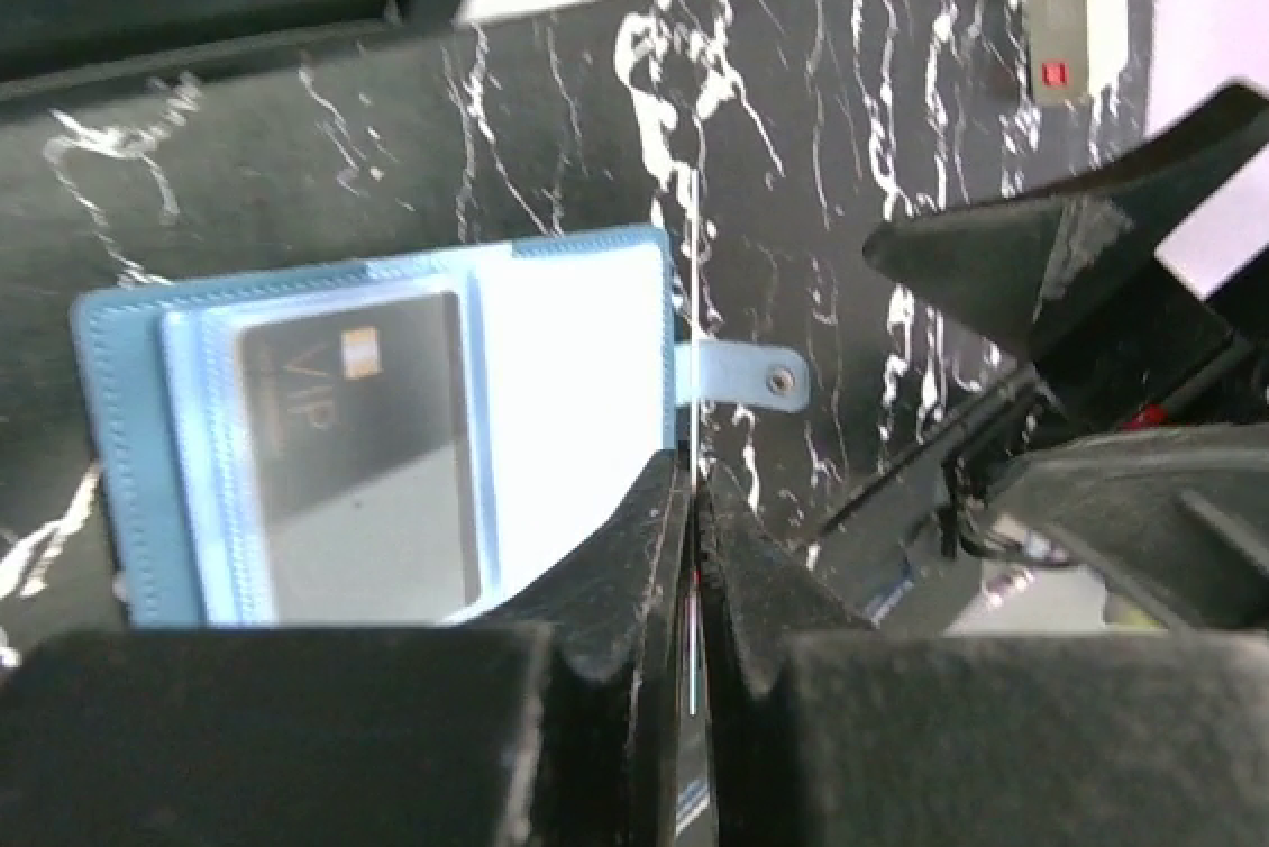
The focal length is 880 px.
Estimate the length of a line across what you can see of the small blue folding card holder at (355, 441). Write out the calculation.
Real size ≈ 19.0 cm
Edge pixels: (106, 476), (806, 392)
Size in pixels = √((806 − 106)² + (476 − 392)²) = 705 px
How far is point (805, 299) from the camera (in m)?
0.351
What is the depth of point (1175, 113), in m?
0.686
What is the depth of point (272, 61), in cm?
18.4
